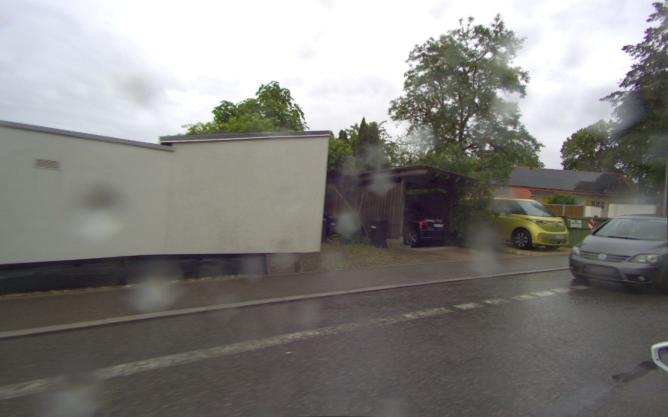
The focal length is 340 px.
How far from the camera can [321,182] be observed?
7.52 meters

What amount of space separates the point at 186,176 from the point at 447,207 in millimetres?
9896

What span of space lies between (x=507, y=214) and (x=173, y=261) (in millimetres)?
11880

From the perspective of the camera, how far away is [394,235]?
1116 centimetres

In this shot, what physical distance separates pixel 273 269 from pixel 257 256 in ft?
1.41

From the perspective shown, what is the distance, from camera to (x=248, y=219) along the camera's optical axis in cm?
671

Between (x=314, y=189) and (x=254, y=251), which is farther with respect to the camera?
(x=314, y=189)

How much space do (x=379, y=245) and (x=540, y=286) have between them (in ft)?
16.2

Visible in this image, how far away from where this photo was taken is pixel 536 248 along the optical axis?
12236 mm

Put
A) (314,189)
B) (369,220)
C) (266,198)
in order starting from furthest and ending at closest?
(369,220)
(314,189)
(266,198)

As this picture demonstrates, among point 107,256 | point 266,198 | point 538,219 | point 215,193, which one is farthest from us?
point 538,219

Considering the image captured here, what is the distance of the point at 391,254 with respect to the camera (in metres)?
9.39

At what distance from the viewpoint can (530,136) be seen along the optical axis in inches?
887

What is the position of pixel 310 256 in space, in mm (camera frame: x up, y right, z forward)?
(-948, -563, 7351)

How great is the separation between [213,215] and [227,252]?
711 millimetres

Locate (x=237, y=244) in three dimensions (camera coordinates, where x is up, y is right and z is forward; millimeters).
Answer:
(-614, -1904, 6606)

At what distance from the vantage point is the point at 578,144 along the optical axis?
1949 inches

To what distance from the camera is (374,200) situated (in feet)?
39.1

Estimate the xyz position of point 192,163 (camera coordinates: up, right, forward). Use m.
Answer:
(0.82, -2.57, 6.14)

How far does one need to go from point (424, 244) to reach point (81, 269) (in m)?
9.73

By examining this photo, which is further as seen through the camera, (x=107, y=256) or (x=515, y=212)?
(x=515, y=212)

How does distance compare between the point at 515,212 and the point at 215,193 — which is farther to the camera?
the point at 515,212

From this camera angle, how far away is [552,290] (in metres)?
6.55
